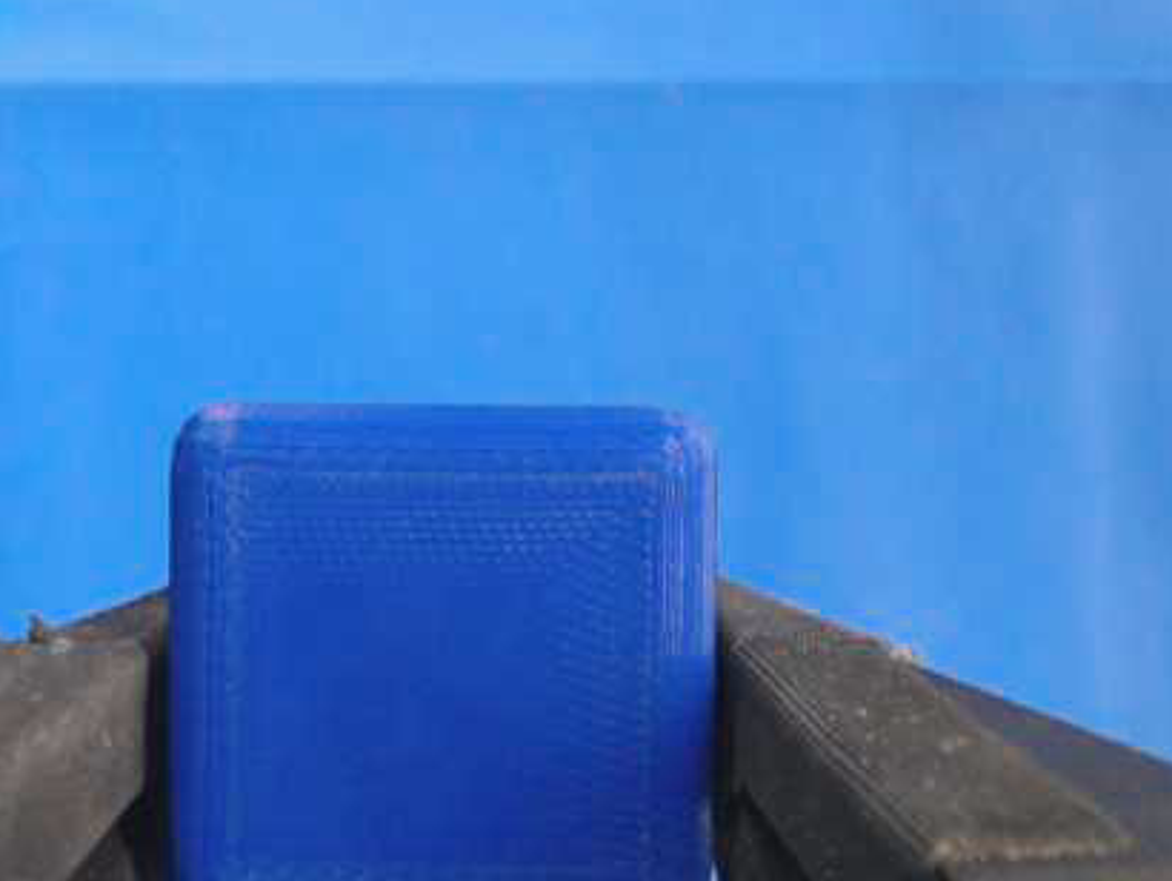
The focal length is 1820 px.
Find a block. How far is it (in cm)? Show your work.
Location: (444, 607)
Opposite edges: (169, 663), (712, 671)
Size in the image = √((712 - 169)² + (671 - 663)²) = 543 px
Real size ≈ 4.1 cm
Depth = focal length · real size / size in the image = 1820 · 4.1 / 543 = 13.7 cm
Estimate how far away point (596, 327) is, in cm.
37.8
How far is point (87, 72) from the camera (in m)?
0.376
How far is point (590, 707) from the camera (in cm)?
13.6
